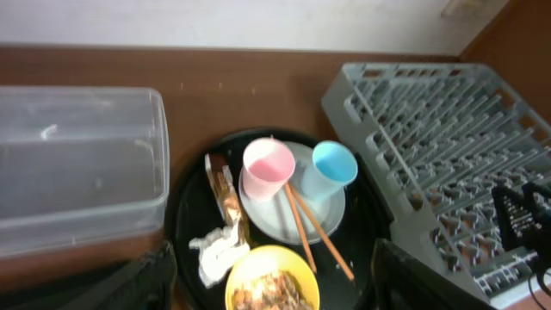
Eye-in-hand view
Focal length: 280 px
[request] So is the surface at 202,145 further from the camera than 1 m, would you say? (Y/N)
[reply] N
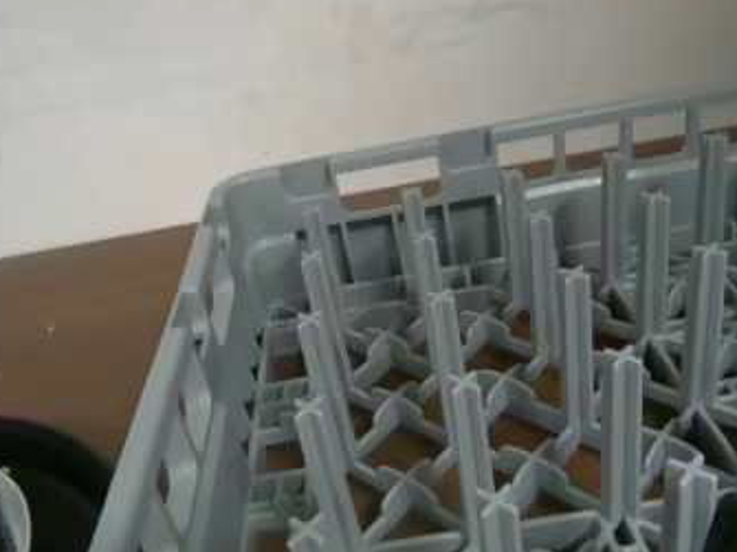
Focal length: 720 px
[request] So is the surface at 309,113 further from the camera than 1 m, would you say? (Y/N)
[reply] N
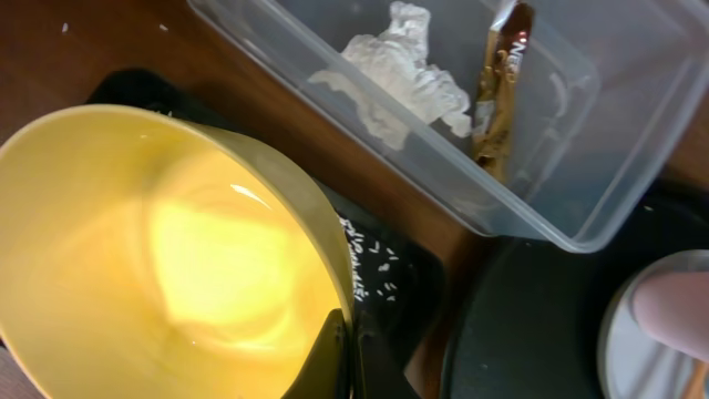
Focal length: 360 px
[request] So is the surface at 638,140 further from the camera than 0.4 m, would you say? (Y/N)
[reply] N
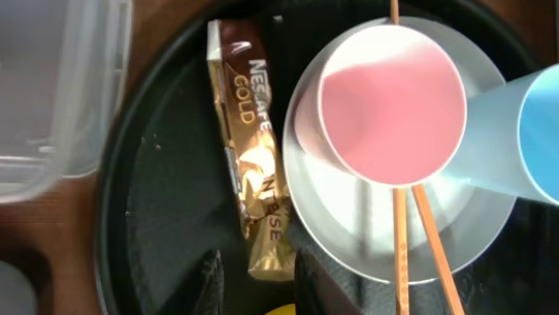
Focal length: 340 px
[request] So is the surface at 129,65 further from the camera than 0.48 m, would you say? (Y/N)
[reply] N
